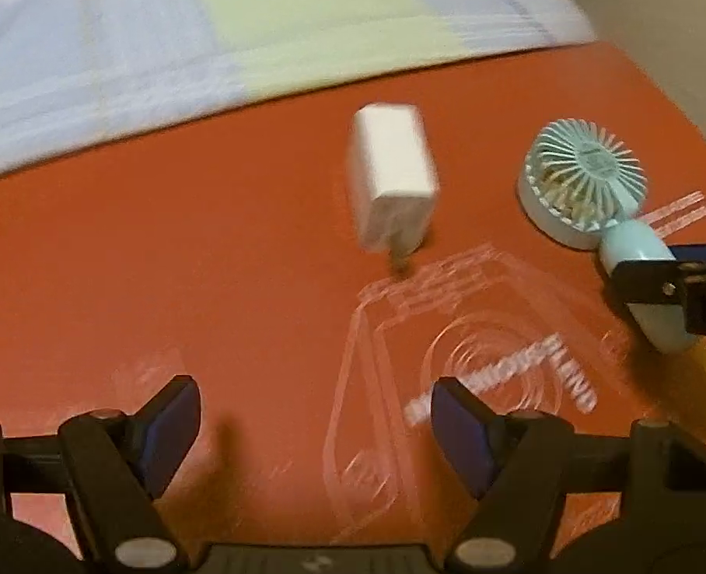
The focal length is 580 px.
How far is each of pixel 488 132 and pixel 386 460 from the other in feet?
0.641

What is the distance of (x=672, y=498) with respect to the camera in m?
0.068

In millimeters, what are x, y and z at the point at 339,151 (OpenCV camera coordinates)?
(-7, -68, 287)

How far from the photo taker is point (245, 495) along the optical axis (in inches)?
7.67

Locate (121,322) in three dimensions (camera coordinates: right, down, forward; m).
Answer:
(-0.092, 0.015, 0.219)

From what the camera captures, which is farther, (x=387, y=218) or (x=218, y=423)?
(x=387, y=218)

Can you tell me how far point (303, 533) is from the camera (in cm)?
19.2

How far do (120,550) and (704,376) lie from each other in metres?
0.285

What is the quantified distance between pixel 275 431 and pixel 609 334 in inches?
6.36

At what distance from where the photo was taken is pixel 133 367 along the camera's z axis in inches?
8.29

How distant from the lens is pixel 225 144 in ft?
0.909

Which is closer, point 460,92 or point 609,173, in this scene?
point 609,173

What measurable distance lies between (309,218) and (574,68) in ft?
0.801

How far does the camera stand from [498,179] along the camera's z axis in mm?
298

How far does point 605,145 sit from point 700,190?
0.124 meters

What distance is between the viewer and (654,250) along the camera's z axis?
23.8 centimetres

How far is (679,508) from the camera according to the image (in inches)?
2.56

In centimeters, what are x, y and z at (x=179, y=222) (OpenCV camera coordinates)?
(-7.6, -2.8, 24.8)

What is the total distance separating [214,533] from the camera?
18.6 cm

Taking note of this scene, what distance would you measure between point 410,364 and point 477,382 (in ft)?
0.097

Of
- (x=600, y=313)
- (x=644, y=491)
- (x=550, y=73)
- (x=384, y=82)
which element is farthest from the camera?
(x=550, y=73)

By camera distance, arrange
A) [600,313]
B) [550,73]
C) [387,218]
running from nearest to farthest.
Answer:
1. [387,218]
2. [600,313]
3. [550,73]

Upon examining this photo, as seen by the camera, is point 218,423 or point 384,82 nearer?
point 218,423
